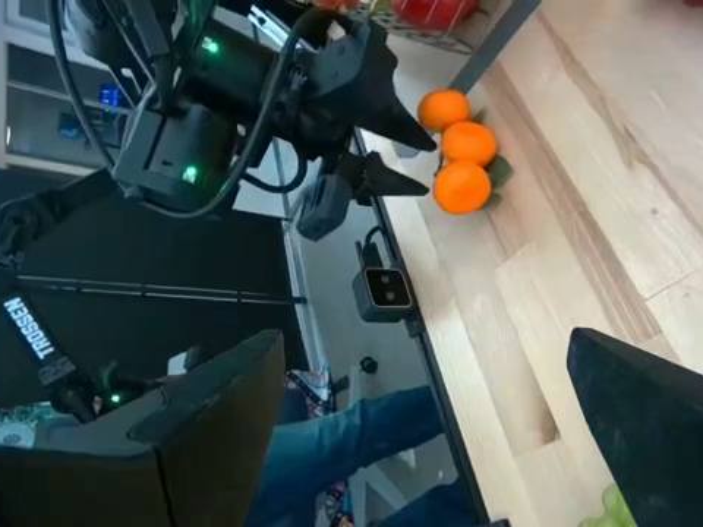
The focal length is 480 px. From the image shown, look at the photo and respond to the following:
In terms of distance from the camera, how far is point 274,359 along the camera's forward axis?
0.316ft

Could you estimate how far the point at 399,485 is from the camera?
1.73m

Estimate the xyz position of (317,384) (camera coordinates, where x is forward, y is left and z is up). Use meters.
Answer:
(2.240, 0.159, -0.569)

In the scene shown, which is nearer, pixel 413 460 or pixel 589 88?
pixel 589 88

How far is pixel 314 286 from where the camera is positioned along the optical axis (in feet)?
8.02

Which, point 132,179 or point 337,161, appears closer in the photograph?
point 132,179

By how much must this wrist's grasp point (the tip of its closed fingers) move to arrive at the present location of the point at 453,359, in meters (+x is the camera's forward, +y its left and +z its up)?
(0.295, -0.071, -0.064)

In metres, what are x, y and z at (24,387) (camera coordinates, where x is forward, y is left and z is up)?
(1.646, 1.101, -0.418)

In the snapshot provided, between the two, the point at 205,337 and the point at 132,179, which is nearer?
the point at 132,179

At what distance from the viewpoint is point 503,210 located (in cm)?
36.9

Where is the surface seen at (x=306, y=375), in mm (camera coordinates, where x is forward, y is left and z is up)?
(2284, 211, -537)

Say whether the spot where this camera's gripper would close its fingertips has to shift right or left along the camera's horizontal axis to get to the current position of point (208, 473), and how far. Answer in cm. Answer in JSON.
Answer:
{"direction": "left", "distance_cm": 3.8}

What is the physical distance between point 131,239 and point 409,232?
203.3 cm

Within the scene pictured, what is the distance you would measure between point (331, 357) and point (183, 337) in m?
0.67

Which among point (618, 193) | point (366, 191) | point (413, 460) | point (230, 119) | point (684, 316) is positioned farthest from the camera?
point (413, 460)

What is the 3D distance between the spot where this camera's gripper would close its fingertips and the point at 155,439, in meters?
0.06

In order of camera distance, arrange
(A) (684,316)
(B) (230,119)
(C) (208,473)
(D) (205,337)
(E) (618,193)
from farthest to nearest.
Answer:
(D) (205,337) > (B) (230,119) > (E) (618,193) > (A) (684,316) > (C) (208,473)

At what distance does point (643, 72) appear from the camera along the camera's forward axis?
0.28m

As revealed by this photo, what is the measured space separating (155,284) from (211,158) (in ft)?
6.57

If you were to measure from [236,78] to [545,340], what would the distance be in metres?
0.28

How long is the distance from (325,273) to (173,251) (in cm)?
72.6

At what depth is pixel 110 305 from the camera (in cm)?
200.6

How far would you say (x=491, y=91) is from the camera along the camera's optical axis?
391mm

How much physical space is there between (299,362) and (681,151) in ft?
7.27

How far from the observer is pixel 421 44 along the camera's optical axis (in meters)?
0.48

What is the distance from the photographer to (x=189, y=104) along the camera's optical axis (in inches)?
12.36

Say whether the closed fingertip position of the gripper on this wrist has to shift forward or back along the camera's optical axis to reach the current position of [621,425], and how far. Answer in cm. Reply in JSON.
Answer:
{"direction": "back", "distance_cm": 2.5}
